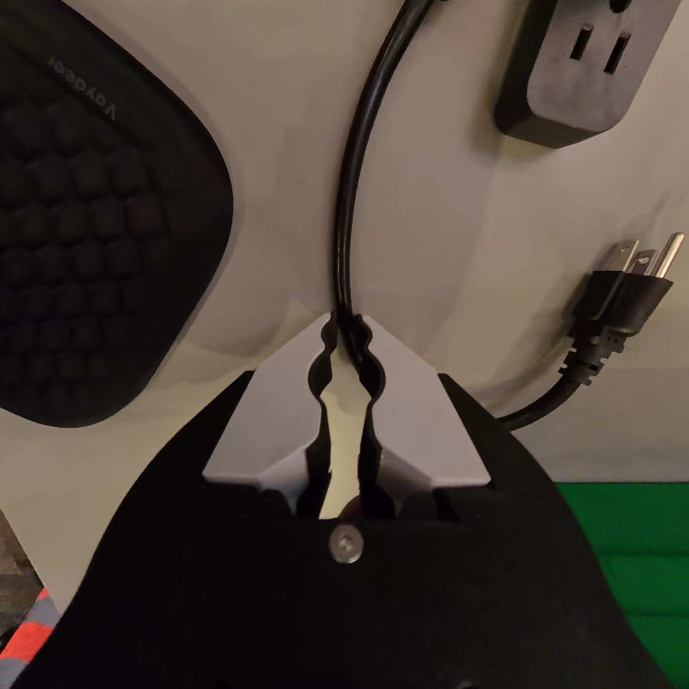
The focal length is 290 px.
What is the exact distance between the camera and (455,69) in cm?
11.6

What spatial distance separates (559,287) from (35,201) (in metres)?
0.239

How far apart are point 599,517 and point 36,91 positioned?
1.073 feet

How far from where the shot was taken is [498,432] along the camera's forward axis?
0.075 m

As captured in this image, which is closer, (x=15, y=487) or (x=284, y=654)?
(x=284, y=654)

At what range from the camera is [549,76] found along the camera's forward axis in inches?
3.83

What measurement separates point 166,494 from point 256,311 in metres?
0.107

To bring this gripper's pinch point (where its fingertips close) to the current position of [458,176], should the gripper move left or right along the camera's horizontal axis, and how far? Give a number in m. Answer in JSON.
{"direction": "right", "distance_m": 0.051}

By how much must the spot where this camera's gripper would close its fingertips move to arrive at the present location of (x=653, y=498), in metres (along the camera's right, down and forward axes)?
(0.193, 0.111, 0.028)

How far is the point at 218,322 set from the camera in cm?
15.7

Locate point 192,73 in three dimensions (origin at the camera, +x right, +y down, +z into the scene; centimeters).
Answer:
(-6.1, -10.9, 11.7)

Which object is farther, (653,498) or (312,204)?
(653,498)

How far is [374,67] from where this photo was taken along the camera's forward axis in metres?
0.111

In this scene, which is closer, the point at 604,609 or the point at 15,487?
the point at 604,609

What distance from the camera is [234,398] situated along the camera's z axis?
8.3cm

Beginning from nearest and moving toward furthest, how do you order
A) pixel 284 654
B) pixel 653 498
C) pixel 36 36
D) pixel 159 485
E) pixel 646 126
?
pixel 284 654 → pixel 159 485 → pixel 36 36 → pixel 646 126 → pixel 653 498

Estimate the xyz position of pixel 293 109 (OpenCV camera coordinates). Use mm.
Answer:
(-21, -99, 121)

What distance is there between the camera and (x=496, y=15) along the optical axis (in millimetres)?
110

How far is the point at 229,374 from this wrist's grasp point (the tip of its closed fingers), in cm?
7.7

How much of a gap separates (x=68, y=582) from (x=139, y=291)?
278 mm

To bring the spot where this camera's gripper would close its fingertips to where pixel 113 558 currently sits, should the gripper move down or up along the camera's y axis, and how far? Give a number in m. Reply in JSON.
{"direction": "down", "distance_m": 0.052}

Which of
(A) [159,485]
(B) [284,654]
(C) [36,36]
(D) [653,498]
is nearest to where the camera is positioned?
(B) [284,654]

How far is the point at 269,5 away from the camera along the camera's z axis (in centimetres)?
10.9

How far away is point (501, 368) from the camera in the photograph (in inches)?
6.56

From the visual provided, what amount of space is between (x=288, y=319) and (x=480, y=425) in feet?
0.359

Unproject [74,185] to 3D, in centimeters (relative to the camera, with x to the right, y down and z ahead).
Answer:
(-10.7, -6.3, 11.4)

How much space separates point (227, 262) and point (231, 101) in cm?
6.6
